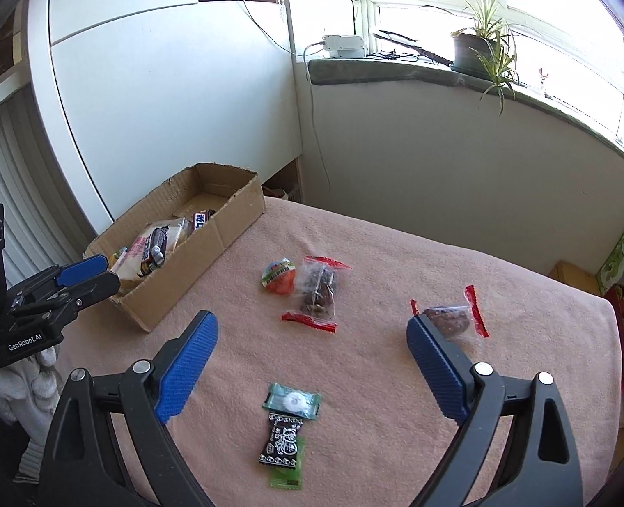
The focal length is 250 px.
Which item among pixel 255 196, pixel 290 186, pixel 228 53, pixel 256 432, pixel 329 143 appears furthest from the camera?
pixel 290 186

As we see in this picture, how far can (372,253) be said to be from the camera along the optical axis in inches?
11.72

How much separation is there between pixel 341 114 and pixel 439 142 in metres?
0.282

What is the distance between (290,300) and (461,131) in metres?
0.577

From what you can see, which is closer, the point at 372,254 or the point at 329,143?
the point at 372,254

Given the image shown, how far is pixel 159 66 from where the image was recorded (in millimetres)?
292

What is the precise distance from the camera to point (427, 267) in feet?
0.899

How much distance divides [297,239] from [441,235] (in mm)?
579

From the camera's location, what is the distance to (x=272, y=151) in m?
0.677

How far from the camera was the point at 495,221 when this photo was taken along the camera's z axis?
1.927 feet

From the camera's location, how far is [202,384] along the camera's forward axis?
0.196 metres

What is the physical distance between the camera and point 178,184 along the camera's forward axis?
1.265ft

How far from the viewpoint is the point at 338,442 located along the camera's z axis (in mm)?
158

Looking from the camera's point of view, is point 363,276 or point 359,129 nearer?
point 363,276

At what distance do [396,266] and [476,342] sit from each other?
127mm

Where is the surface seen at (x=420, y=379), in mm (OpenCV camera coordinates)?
(95, 112, 189)

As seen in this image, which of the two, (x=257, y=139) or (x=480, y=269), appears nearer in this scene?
(x=480, y=269)

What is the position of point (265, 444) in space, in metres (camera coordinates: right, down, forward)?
(-0.035, 0.147, 0.151)

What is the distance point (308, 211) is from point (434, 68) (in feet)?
1.599

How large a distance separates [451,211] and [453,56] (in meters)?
0.448

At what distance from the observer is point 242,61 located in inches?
17.60

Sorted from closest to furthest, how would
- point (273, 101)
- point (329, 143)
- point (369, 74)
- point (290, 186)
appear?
1. point (369, 74)
2. point (273, 101)
3. point (329, 143)
4. point (290, 186)

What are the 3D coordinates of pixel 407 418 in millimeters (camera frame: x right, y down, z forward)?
(79, 138, 166)
